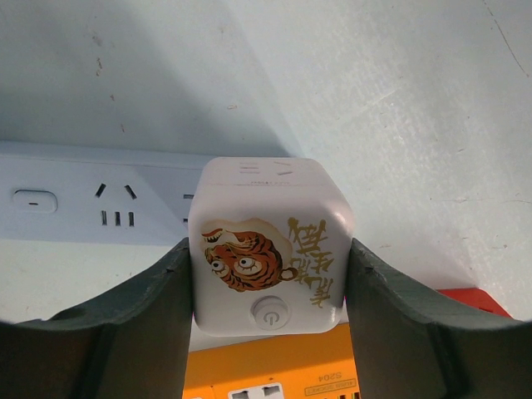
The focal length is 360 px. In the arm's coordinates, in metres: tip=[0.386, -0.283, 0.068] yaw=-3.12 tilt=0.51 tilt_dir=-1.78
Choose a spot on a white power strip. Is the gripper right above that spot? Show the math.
White power strip: pixel (31, 191)
Spot straight below the gripper: (275, 245)
Offset right in the picture ≈ -0.110 m
Offset up in the picture ≈ 0.017 m
Picture right, in the arm's axes = (cos(yaw), sin(yaw)) = (cos(-3.12), sin(-3.12)) = (-1.000, -0.022)
Picture up, in the arm's axes = (-sin(yaw), cos(yaw)) = (0.022, -1.000)
Move = offset right × picture right + offset up × picture up = -0.110 × (-1.000, -0.022) + 0.017 × (0.022, -1.000) = (0.110, -0.015) m
Goal = tip + move = (0.386, -0.283) + (0.110, -0.015) = (0.496, -0.298) m
Distance to move = √(0.110² + (-0.015)²) = 0.111 m
Lined up (within 0.02 m)? 0.111 ≥ 0.02, so no
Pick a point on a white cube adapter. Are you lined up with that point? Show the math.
White cube adapter: pixel (270, 214)
Spot straight below the gripper: (275, 245)
Offset right in the picture ≈ -0.004 m
Offset up in the picture ≈ 0.026 m
Picture right, in the arm's axes = (cos(yaw), sin(yaw)) = (cos(-3.12), sin(-3.12)) = (-1.000, -0.022)
Picture up, in the arm's axes = (-sin(yaw), cos(yaw)) = (0.022, -1.000)
Move = offset right × picture right + offset up × picture up = -0.004 × (-1.000, -0.022) + 0.026 × (0.022, -1.000) = (0.005, -0.026) m
Goal = tip + move = (0.386, -0.283) + (0.005, -0.026) = (0.391, -0.309) m
Distance to move = √(0.005² + (-0.026)²) = 0.026 m
Lined up (within 0.02 m)? 0.026 ≥ 0.02, so no
